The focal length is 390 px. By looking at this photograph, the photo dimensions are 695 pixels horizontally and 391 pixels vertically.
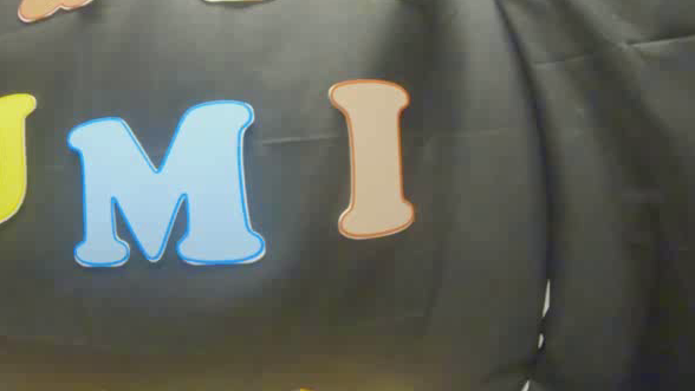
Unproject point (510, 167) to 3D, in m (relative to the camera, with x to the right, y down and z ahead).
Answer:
(0.305, -0.066, 0.675)

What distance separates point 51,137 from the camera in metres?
0.49

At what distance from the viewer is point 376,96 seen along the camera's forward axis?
613 millimetres

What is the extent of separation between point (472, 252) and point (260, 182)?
378 millimetres

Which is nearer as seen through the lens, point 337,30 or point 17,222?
point 17,222

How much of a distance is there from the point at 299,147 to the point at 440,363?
1.586 ft

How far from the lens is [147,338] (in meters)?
0.50

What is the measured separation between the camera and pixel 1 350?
1.378 feet

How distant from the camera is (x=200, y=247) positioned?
524 millimetres

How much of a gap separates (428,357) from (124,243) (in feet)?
1.82

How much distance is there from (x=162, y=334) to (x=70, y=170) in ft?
1.10

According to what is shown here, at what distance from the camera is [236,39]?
0.60 metres

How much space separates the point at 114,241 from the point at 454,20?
76.4 cm

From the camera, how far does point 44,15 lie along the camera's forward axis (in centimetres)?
51.4

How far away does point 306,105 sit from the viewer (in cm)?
59.4

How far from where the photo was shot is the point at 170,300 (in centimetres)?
51.3

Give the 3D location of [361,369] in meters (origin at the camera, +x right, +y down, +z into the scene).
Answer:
(0.043, 0.320, 0.599)

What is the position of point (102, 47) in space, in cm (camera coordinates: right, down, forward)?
(-38.7, -31.4, 53.8)

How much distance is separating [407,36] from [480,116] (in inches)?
7.95

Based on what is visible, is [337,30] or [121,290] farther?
[337,30]
